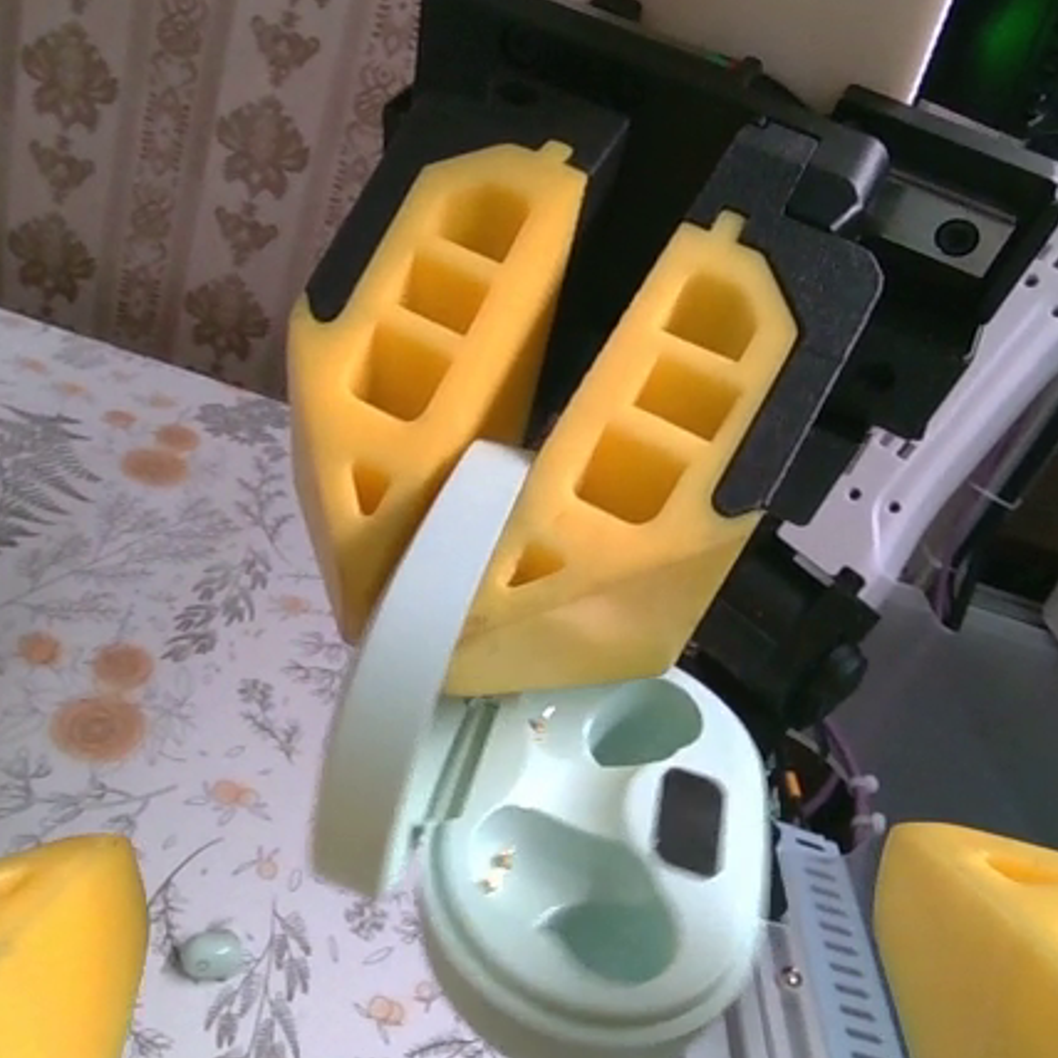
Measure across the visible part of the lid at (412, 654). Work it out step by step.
Real size ~ 4.9 cm
Endpoints: (344, 886), (476, 442)
Size in pixels = sqrt((476 - 344)**2 + (886 - 442)**2) = 463 px
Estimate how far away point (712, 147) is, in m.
0.133
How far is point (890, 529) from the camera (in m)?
0.437
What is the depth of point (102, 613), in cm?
49.1
